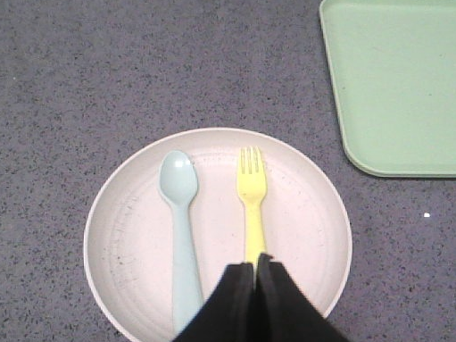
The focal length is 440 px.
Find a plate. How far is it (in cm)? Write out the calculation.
Position in the image: (127, 250)
Edge pixels: (85, 261), (343, 204)
Size in pixels = sqrt((343 - 85)^2 + (261 - 204)^2) = 264 px
Real size: about 19.8 cm
Depth = focal length * real size / size in pixels = 440 * 19.8 / 264 = 33.0 cm
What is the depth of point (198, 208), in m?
0.370
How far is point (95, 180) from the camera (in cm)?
37.9
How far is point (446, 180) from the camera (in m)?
0.402
